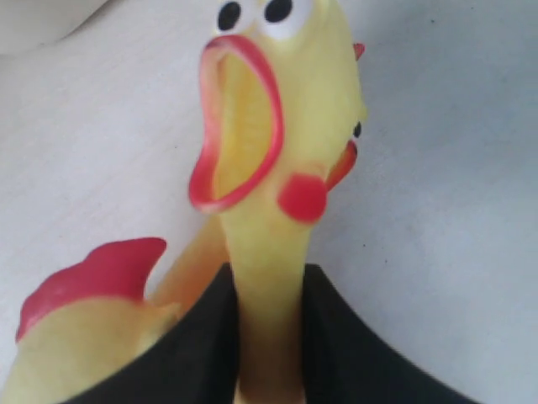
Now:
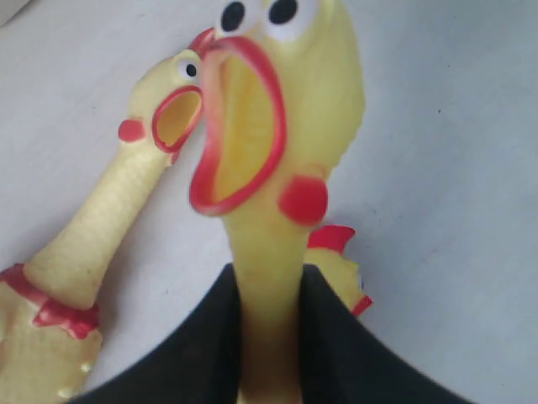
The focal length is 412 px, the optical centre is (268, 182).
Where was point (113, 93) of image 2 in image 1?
[201, 125]
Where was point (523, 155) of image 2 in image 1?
out of view
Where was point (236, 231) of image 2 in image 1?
moved
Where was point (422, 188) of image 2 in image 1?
out of view
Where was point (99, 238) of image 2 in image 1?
hidden
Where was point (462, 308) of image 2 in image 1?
out of view
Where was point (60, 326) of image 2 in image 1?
out of view
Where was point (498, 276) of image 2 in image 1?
out of view
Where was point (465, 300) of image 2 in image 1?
out of view
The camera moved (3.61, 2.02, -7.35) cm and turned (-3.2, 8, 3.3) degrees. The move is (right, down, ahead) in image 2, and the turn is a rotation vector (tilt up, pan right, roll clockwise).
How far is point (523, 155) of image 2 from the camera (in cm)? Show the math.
Same point in image 1: out of view, so can't triangulate
Depth by eye: about 29.0 cm
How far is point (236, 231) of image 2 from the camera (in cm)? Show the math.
Same point in image 1: it moved, so can't triangulate
Depth by eye: about 9.7 cm
